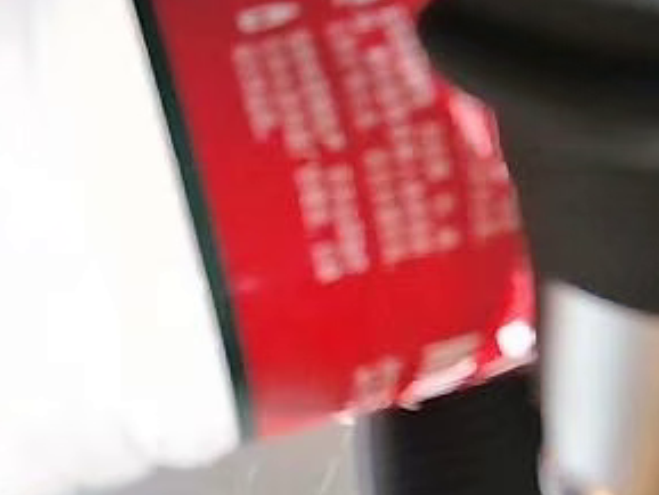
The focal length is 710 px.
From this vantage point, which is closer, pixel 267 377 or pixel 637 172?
pixel 637 172

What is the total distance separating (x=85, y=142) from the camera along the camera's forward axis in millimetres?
82

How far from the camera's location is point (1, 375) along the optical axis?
0.283 ft

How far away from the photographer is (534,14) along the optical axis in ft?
0.19

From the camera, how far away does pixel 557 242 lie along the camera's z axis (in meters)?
0.07

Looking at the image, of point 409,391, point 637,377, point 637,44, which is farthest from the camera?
point 409,391

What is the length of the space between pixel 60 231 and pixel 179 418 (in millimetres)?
30

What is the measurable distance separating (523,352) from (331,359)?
1.14 inches

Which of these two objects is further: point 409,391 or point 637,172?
point 409,391

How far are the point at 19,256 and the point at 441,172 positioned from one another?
53mm

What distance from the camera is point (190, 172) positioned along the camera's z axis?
8.4 centimetres

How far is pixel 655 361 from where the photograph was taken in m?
0.07

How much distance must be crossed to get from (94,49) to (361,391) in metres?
0.06

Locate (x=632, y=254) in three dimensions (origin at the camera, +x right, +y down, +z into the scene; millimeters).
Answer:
(26, 1, 67)

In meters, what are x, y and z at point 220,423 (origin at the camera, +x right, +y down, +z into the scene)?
(-0.015, 0.024, 0.094)

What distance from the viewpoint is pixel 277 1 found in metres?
0.09

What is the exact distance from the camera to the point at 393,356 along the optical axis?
9.8 centimetres

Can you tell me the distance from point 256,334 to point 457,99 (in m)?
0.04

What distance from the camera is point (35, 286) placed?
83 mm

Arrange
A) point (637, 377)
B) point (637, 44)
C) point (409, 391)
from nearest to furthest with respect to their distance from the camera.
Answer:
point (637, 44) < point (637, 377) < point (409, 391)

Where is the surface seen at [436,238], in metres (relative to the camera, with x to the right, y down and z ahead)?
(0.013, -0.001, 0.093)
